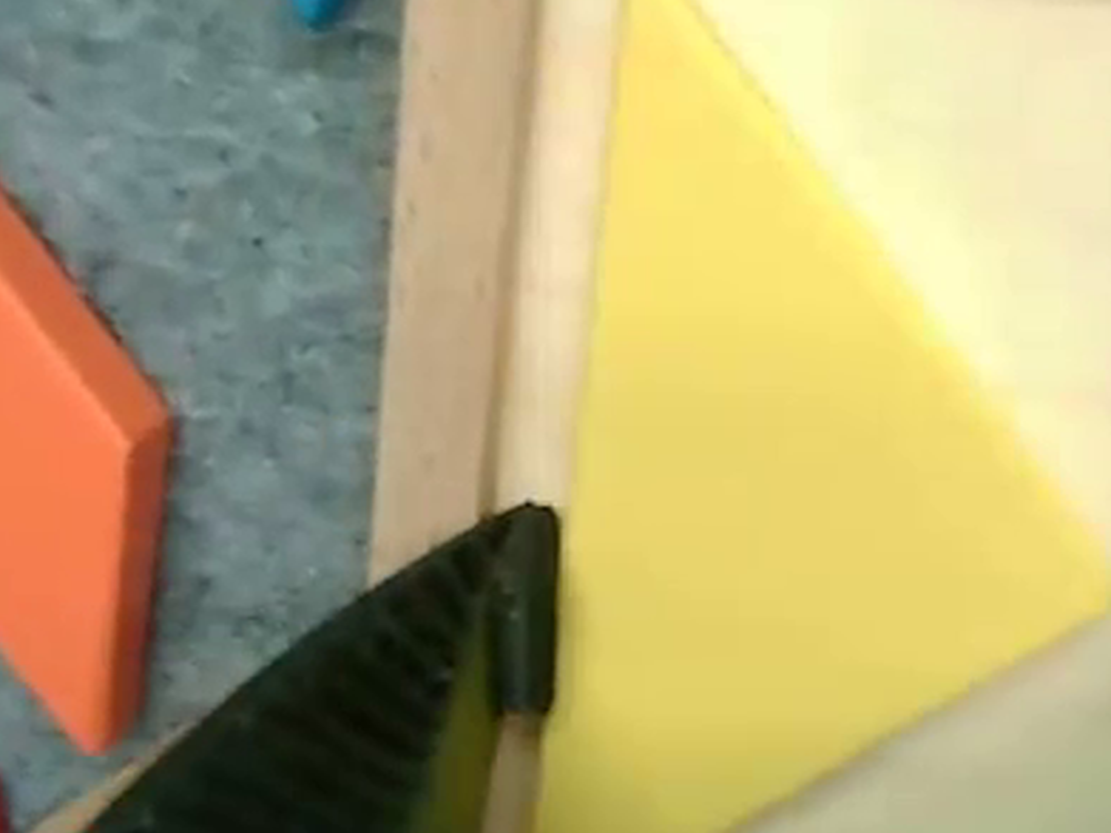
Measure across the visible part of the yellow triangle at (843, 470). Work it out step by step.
Actual size ~ 4.1 cm
Endpoints: (576, 441), (1065, 494)
Apparent size = sqrt((1065 - 576)**2 + (494 - 441)**2) = 492 px
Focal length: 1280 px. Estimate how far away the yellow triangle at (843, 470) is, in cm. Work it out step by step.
Distance = focal length * actual size / apparent size = 1280 * 4.1 / 492 = 10.7 cm
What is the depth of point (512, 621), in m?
0.10
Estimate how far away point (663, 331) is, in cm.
10.5
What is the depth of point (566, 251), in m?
0.11
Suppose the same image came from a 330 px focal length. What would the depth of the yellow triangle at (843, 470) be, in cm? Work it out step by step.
Distance = focal length * actual size / apparent size = 330 * 4.1 / 492 = 2.7 cm
